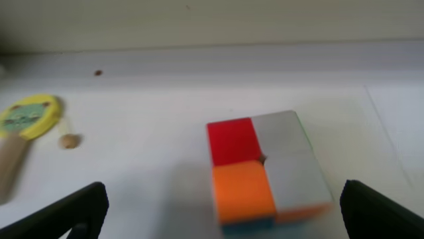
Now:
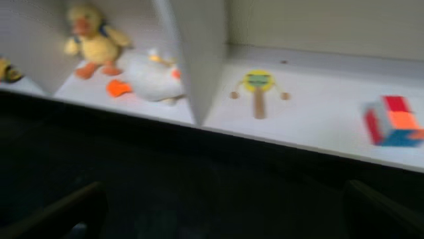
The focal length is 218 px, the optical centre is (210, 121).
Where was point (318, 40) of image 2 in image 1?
[143, 30]
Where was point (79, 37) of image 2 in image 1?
out of view
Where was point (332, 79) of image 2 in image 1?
[167, 94]
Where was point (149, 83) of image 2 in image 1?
out of view
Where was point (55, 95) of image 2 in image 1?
out of view
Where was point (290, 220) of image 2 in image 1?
out of view
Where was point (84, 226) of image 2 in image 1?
on the gripper
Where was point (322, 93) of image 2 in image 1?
[143, 123]
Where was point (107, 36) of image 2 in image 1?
out of view
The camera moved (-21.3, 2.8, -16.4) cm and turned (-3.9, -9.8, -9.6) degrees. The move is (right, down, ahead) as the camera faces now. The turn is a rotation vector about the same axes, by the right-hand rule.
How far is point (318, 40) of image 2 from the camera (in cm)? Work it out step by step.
Match in image 1: (143, 30)
Lens distortion: small
Corrected for the turn = (143, 30) rotated by (3.9, 9.8, 9.6) degrees = (198, 8)
Disparity in x = 198 − 318 = -120 px
Pixels from centre = 198 − 210 = -12 px
Depth = (focal length × move right − pixels from centre × move ahead) ÷ disparity = (218 × (-21.3) − (-12) × (-16.4)) ÷ (-120) = (-4643.4 − 196.8) ÷ (-120) = -4840.2 ÷ (-120) = 40.3 cm
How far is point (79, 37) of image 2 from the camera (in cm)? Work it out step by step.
Match in image 1: out of view, so can't triangulate
Depth by eye ≈ 41.4 cm
